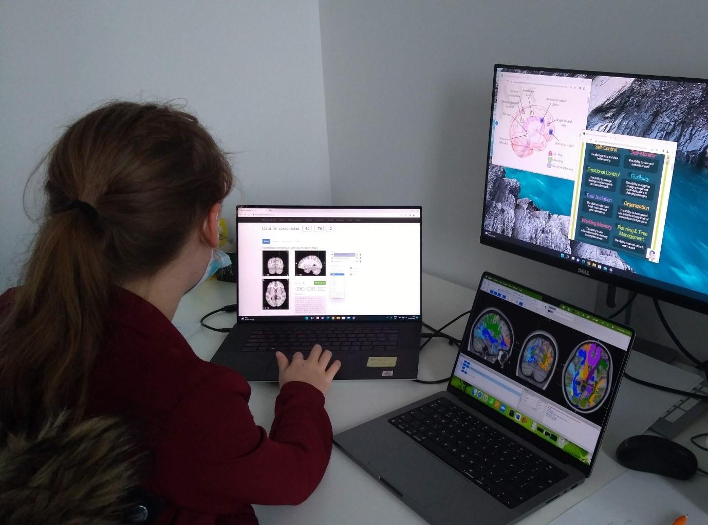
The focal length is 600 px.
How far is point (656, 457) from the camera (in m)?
0.852
